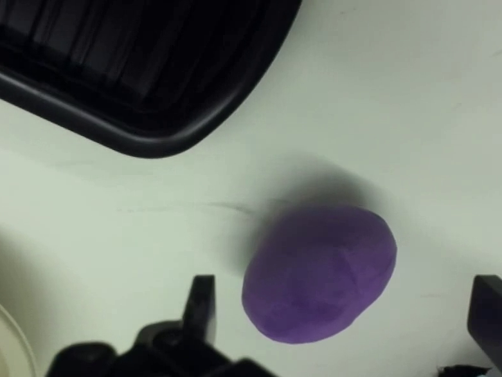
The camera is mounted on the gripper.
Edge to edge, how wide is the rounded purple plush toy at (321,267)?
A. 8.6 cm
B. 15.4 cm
A
